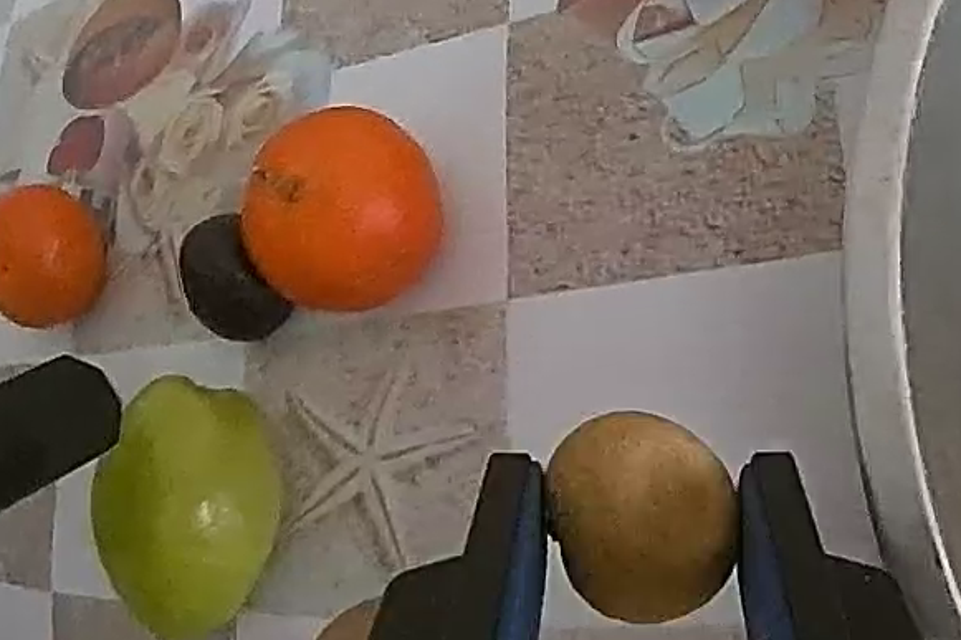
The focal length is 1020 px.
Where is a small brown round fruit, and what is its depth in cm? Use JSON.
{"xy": [637, 487], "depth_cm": 10.9}
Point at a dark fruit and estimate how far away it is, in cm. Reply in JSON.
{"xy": [234, 300], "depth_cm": 19.8}
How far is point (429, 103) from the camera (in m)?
0.215
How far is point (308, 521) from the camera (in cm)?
19.3
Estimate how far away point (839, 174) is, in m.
0.175
